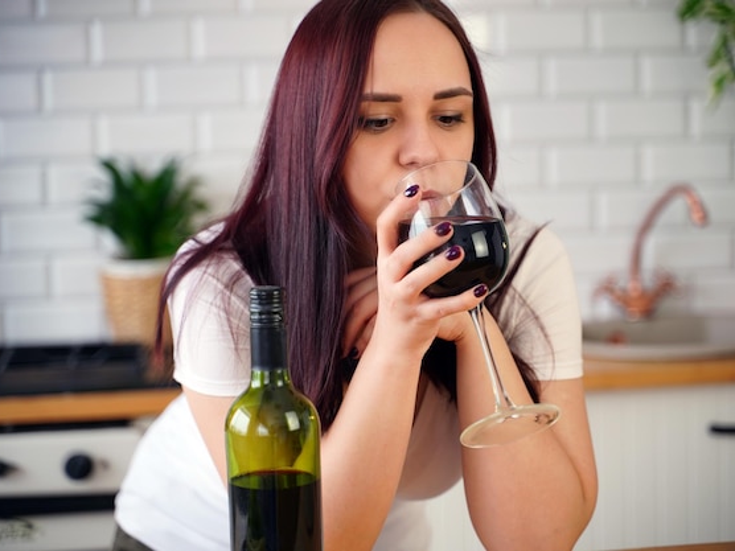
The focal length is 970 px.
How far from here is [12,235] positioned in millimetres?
2651

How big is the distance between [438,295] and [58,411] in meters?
1.28

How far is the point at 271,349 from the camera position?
780 millimetres

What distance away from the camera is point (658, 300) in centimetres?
270

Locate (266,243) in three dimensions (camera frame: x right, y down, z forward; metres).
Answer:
(-0.15, -0.05, 1.42)

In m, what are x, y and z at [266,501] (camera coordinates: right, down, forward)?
(-0.08, 0.19, 0.80)

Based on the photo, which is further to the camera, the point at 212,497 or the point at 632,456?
the point at 632,456

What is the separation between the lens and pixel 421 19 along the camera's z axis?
1.30 m

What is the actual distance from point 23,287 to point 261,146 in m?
1.48

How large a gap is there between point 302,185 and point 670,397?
117 cm

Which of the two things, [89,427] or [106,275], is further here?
[106,275]

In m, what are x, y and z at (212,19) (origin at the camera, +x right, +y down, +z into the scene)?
(-0.42, -0.69, 2.61)

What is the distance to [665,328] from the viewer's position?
2.65 meters

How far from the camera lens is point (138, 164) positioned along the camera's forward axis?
2638mm

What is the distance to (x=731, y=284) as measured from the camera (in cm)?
277

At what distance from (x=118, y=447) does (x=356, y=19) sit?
1.18 metres

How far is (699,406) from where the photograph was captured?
7.00ft

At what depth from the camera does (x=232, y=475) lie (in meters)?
0.86

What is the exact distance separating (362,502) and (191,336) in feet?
1.12

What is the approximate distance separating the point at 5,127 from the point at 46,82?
6.5 inches

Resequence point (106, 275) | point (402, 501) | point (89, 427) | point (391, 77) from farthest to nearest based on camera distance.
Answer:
point (106, 275), point (89, 427), point (402, 501), point (391, 77)

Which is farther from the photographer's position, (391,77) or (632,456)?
(632,456)

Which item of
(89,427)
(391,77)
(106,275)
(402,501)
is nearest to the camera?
(391,77)
